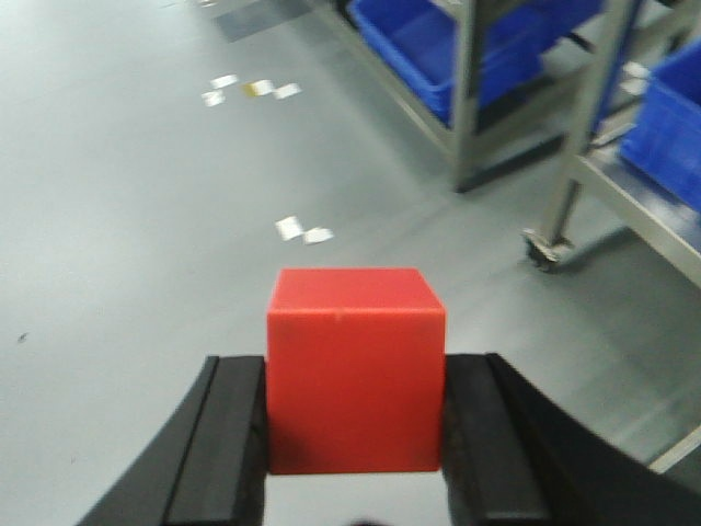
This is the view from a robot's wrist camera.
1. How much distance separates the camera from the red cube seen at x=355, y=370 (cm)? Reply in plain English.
The red cube seen at x=355, y=370 has a depth from the camera of 10.7 cm.
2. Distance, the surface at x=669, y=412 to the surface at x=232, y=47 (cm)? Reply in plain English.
Going straight from the surface at x=669, y=412 to the surface at x=232, y=47 covers 178.7 cm.
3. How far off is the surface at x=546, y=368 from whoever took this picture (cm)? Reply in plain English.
Seen from the camera, the surface at x=546, y=368 lies at a depth of 111.3 cm.
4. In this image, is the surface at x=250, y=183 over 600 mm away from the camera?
Yes.
